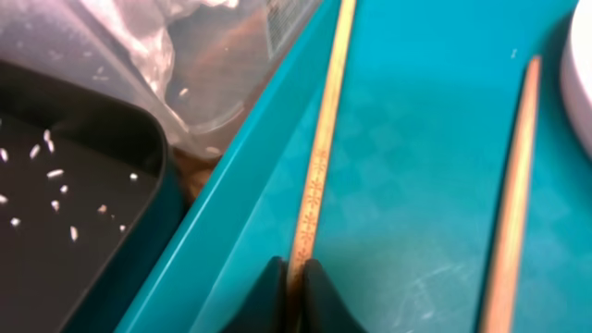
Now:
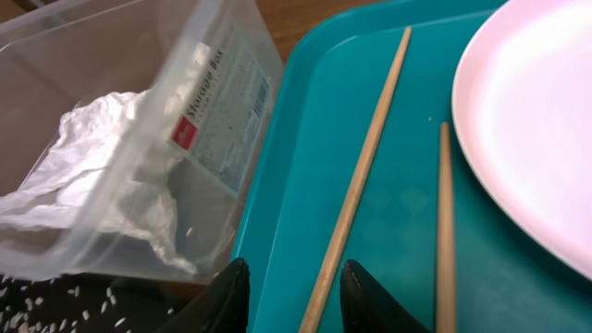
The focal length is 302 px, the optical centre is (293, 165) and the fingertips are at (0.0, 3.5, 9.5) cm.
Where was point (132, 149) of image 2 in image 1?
out of view
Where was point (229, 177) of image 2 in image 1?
[275, 23]
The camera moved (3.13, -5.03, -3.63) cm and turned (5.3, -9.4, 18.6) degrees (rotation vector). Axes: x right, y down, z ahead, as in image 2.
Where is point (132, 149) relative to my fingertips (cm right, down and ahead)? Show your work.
Match in image 1: out of view, so can't triangulate
Estimated depth ≈ 11.2 cm
Right of the camera = (x - centre x) · depth / focal length = (132 - 293) · 11.2 / 302 = -6.0 cm
Down from the camera = (y - centre y) · depth / focal length = (149 - 165) · 11.2 / 302 = -0.6 cm
Offset = (right, down, depth) - fingertips = (-6.0, -0.6, 11.2) - (0.0, 3.5, 9.5) = (-6.0, -4.1, 1.7) cm
Between the fingers? no
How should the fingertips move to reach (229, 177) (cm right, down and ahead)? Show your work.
Match in image 1: (275, 23)
Lens distortion: small
Corrected for the turn = (275, 23) rotated by (-5.3, 9.4, -18.6) degrees = (285, 61)
Parallax in y = 61 - 177 = -116 px
Pixels from centre = 61 - 165 = -104 px
Depth = (focal length · move down - pixels from centre · move ahead) / parallax = (302 · (-5.03) - (-104) · (-3.63)) / (-116) = (-1519.06 - 377.52) / (-116) = -1896.58 / (-116) = 16.3 cm
Right of the camera = (x - centre x) · depth / focal length = (229 - 293) · 16.3 / 302 = -3.5 cm
Down from the camera = (y - centre y) · depth / focal length = (177 - 165) · 16.3 / 302 = 0.6 cm
Offset = (right, down, depth) - fingertips = (-3.5, 0.6, 16.3) - (0.0, 3.5, 9.5) = (-3.5, -2.9, 6.8) cm
Between the fingers? no
